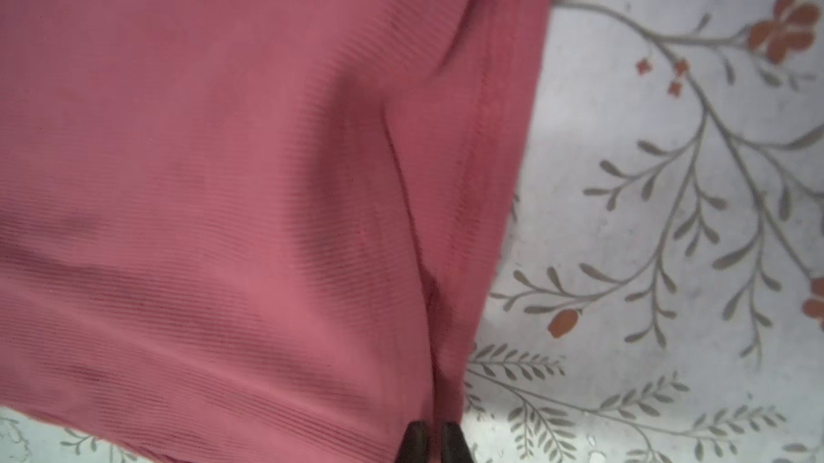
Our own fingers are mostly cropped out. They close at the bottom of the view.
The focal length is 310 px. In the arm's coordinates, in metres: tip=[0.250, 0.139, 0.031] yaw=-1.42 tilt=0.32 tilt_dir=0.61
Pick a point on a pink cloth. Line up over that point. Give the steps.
Pink cloth: at (259, 164)
Where the gripper would land: (437, 407)
Error right in the image ≈ -0.048 m
Error up in the image ≈ 0.077 m
Image right, in the arm's axes = (cos(yaw), sin(yaw)) = (cos(-1.42), sin(-1.42)) = (0.150, -0.989)
Image up, in the arm's axes = (-sin(yaw), cos(yaw)) = (0.989, 0.150)
Move = error right × image right + error up × image up = -0.048 × (0.150, -0.989) + 0.077 × (0.989, 0.150) = (0.069, 0.059) m
New position = tip + move = (0.250, 0.139) + (0.069, 0.059) = (0.319, 0.198) m
Length of the move = √(0.069² + 0.059²) = 0.091 m
Lined up before the move (within 0.02 m)? 0.091 ≥ 0.02, so no
